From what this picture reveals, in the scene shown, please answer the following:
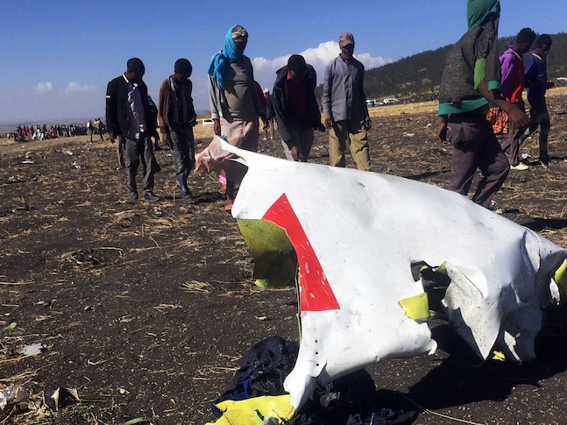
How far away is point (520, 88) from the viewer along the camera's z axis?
19.7ft

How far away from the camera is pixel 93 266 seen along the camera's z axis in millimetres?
4543

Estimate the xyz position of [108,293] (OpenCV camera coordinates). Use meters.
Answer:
(-1.27, 0.59, 3.85)

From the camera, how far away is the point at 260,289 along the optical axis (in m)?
3.63

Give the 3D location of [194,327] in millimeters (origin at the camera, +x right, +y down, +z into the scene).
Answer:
(-522, 678, 3111)

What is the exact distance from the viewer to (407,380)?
2339 millimetres

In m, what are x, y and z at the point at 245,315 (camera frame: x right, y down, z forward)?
(-0.23, 0.62, 3.20)

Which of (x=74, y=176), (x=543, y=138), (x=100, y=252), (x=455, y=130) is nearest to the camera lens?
(x=455, y=130)

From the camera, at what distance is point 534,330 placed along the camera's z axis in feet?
7.11

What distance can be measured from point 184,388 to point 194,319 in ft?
2.50

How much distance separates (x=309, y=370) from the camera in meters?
1.77

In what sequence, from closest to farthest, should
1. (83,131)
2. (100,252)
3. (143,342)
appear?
(143,342), (100,252), (83,131)

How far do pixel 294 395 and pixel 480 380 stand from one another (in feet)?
3.21

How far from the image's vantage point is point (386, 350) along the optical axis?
180 cm

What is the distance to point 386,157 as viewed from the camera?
9.56 meters

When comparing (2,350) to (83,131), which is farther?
(83,131)

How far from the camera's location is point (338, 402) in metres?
2.11

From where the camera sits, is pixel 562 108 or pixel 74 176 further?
pixel 562 108

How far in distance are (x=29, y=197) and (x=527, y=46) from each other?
767 centimetres

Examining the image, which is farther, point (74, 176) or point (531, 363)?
point (74, 176)

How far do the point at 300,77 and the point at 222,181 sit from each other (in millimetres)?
1449

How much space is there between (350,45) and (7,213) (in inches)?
202

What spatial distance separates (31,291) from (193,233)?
1686 millimetres
